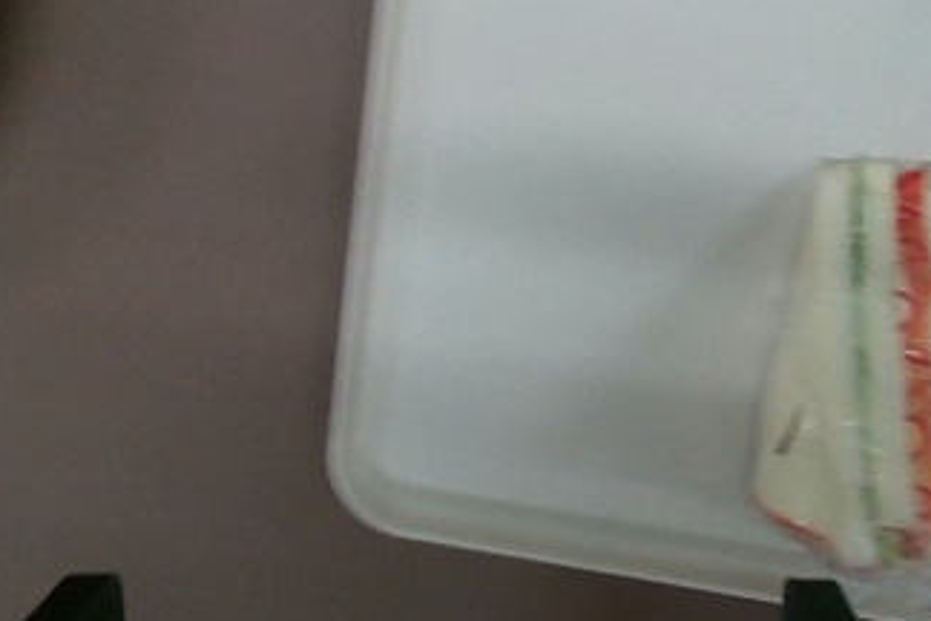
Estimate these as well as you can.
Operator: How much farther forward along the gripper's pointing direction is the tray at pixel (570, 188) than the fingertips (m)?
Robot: 0.265 m
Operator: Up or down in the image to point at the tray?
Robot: Up
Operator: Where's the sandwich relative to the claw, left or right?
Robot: Right
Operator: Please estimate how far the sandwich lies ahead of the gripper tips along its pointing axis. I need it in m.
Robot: 0.201 m
